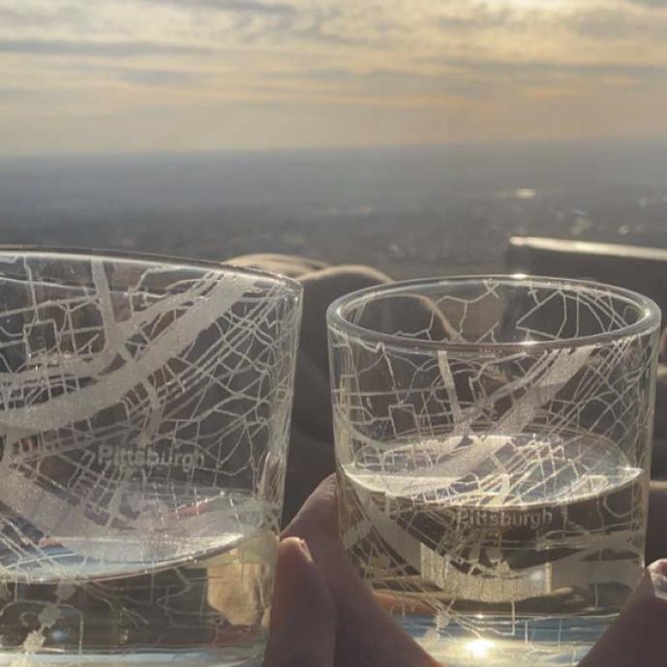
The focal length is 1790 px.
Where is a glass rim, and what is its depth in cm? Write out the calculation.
Pixel: (492, 348)
Endpoints: (326, 316), (660, 316)
Apparent span = 660 - 326 = 334 px
Real span ≈ 8.3 cm
Distance = focal length * real span / apparent span = 1790 * 8.3 / 334 = 44.5 cm
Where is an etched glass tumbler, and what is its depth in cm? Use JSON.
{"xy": [497, 461], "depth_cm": 44.0}
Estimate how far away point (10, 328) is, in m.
0.422
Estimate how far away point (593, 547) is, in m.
0.435
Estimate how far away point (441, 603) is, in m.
0.442
